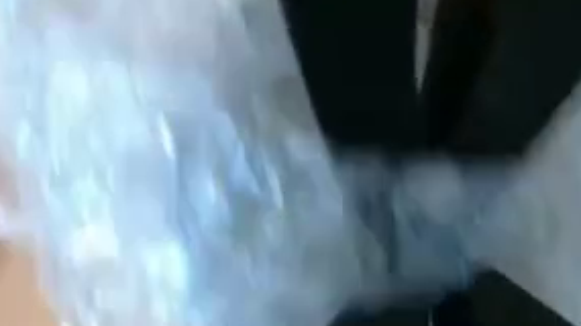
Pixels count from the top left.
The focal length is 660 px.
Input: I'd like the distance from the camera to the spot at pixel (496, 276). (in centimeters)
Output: 8.8
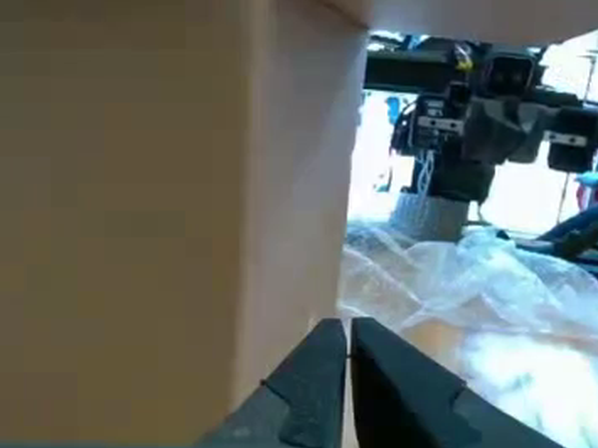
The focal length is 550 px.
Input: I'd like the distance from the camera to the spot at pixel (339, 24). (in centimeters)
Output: 25.7
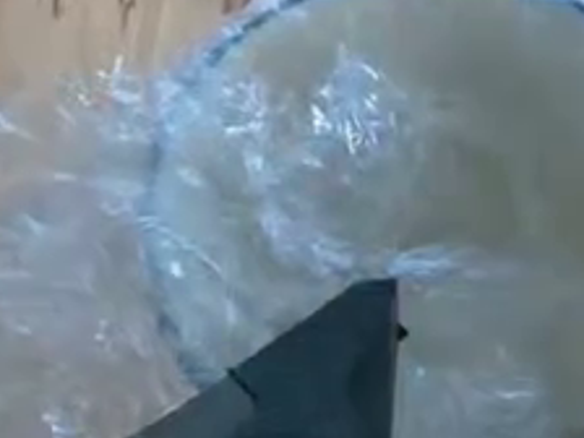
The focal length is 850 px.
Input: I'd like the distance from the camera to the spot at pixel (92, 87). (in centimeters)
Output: 25.0
